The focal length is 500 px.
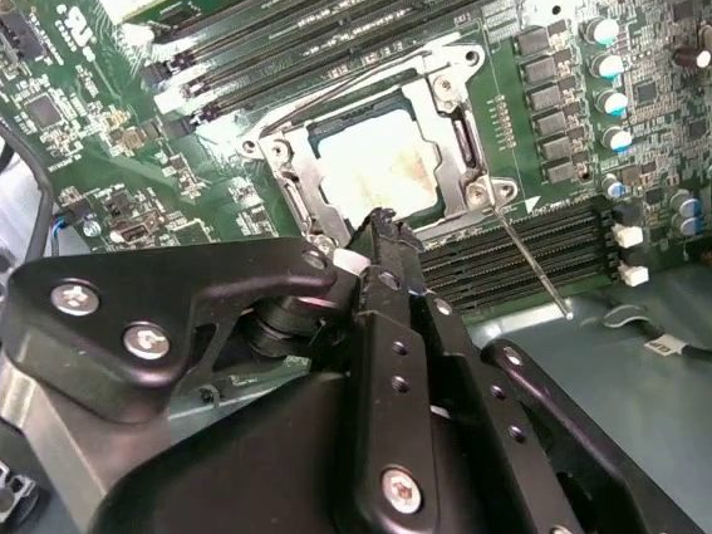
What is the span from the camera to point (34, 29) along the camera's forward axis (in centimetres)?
18.8

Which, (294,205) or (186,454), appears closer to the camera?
(186,454)

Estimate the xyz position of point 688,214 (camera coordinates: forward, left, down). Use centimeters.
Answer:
(20.4, -13.6, -2.2)

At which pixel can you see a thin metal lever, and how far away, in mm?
[534,265], 224 mm

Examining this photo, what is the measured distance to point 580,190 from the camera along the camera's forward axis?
210mm

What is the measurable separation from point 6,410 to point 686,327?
223 mm

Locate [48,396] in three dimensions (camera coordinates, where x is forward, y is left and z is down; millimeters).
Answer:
(65, 41, 17)

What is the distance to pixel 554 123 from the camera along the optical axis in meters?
0.190

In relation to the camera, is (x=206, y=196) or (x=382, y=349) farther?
(x=206, y=196)

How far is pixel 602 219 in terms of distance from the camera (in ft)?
0.670

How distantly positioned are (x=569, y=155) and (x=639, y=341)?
0.268 feet

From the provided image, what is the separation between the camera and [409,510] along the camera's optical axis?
60mm

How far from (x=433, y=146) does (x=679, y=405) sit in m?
0.129

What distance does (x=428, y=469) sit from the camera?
0.067 m

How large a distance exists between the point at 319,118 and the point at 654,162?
0.447 ft

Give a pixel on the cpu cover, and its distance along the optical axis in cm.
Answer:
(451,125), 19.3 cm

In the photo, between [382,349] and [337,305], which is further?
[337,305]

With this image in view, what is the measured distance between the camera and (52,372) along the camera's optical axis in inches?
2.54

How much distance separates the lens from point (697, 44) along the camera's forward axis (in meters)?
0.180
